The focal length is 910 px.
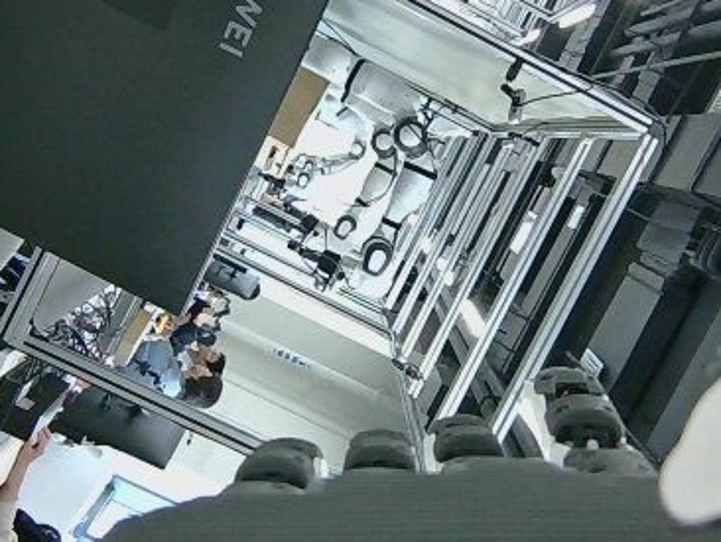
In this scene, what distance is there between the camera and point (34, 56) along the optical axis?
691 millimetres

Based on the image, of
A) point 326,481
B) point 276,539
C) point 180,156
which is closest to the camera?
point 276,539

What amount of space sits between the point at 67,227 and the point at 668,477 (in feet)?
2.263

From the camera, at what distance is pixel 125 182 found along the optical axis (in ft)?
2.335

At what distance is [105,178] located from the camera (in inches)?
28.06

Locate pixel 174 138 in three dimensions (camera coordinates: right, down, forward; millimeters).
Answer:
(-142, -101, 697)

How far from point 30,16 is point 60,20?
0.077 feet

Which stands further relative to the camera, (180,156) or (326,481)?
(180,156)

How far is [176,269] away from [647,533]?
2.166ft

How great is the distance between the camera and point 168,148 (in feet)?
2.296

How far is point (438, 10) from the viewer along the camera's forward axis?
2.132 meters

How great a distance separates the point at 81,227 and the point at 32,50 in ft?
0.462

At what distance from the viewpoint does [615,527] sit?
0.097 meters

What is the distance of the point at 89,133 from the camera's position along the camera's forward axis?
2.307 feet

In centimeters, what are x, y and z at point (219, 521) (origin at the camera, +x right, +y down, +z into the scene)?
(-1.5, 2.7, 10.2)

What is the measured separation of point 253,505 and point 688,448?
0.048m

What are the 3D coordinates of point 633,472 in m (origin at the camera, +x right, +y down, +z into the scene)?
(0.052, 0.038, 0.174)

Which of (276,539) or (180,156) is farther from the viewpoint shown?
(180,156)

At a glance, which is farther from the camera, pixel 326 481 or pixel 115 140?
pixel 115 140

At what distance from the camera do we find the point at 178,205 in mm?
713

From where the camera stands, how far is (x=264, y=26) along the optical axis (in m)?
0.668

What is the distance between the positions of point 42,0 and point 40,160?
0.122 metres

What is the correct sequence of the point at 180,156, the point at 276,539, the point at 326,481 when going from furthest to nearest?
the point at 180,156, the point at 326,481, the point at 276,539
